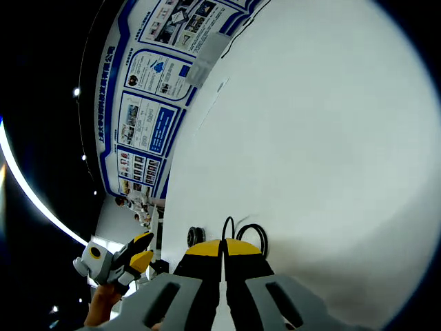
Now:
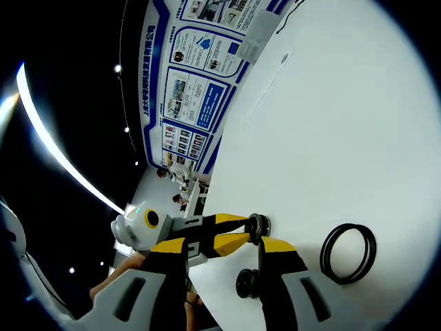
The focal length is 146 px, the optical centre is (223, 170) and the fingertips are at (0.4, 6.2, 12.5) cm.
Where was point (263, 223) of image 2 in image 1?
[198, 234]
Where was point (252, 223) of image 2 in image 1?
[191, 235]
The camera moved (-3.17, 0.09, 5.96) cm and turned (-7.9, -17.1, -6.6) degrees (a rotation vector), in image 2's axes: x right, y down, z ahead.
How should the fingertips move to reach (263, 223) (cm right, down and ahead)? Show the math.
Same point in image 1: (198, 234)
Lens distortion: too large to triangulate
Estimated depth ≈ 17.1 cm
Right of the camera ≈ 5.0 cm
Down from the camera ≈ 6.7 cm
From the fingertips = (right, down, depth) - fingertips = (5.0, 6.7, 17.1) - (0.4, 6.2, 12.5) = (4.6, 0.5, 4.6) cm
Is that point where the fingertips would close? no
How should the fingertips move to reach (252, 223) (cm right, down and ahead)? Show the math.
Same point in image 1: (191, 235)
Lens distortion: too large to triangulate
Estimated depth ≈ 18.2 cm
Right of the camera ≈ 3.9 cm
Down from the camera ≈ 7.0 cm
From the fingertips = (right, down, depth) - fingertips = (3.9, 7.0, 18.2) - (0.4, 6.2, 12.5) = (3.5, 0.8, 5.7) cm
Is that point where the fingertips would close? no
